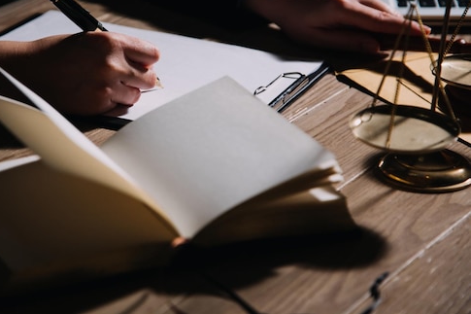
How far is the black pen at column 78, row 14 from the scale pan at column 404, row 128? I need it in centimetres. Around 27.8 cm.
Compute the depth of the scale pan at column 404, row 128 in camera coordinates. I need it in centimetres. Around 70.1 cm.
The open book closer than the black pen at column 78, row 14? Yes.
Estimate depth: the document. I need it in centimetres. Around 85.6 cm.
